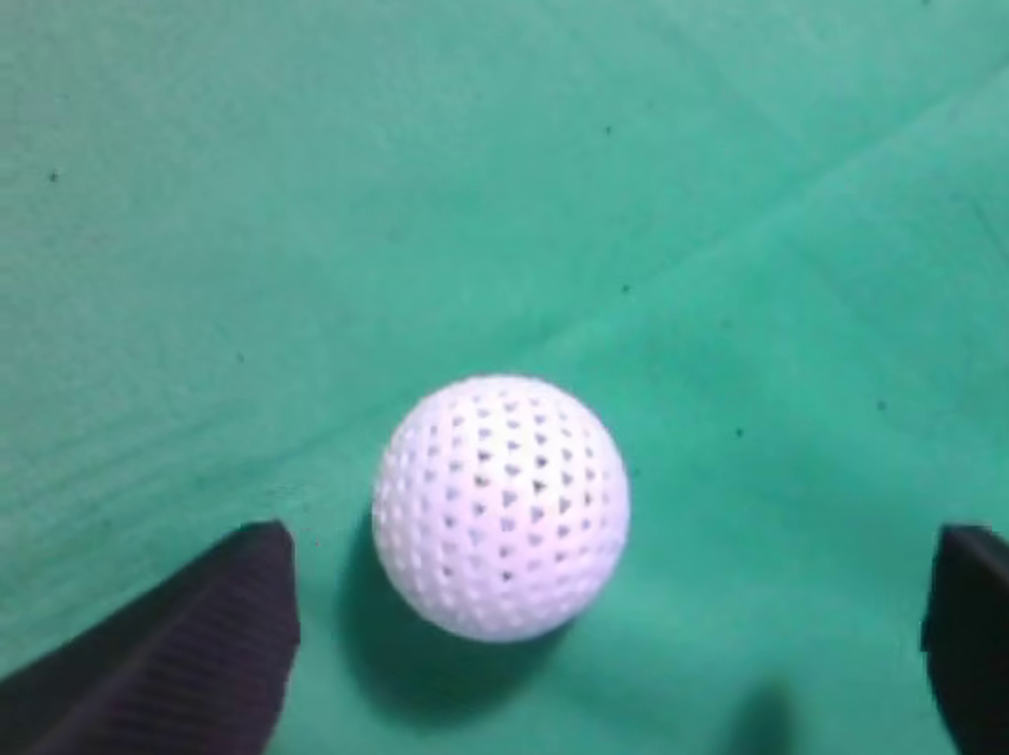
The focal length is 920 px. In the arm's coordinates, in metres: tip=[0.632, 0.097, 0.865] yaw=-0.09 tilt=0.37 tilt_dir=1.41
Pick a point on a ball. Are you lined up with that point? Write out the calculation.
Ball: at (502, 508)
Going straight down, the gripper lands at: (606, 522)
Offset right in the picture ~ -0.016 m
Offset up in the picture ~ 0.010 m
Picture right, in the arm's axes = (cos(yaw), sin(yaw)) = (cos(-0.09), sin(-0.09)) = (0.996, -0.090)
Picture up, in the arm's axes = (-sin(yaw), cos(yaw)) = (0.090, 0.996)
Move = offset right * picture right + offset up * picture up = -0.016 * (0.996, -0.090) + 0.010 * (0.090, 0.996) = (-0.015, 0.011) m
Target = tip + move = (0.632, 0.097) + (-0.015, 0.011) = (0.617, 0.108) m
Distance to move = sqrt((-0.015)**2 + 0.011**2) = 0.019 m
Lined up (within 0.02 m)? 0.019 < 0.02, so yes
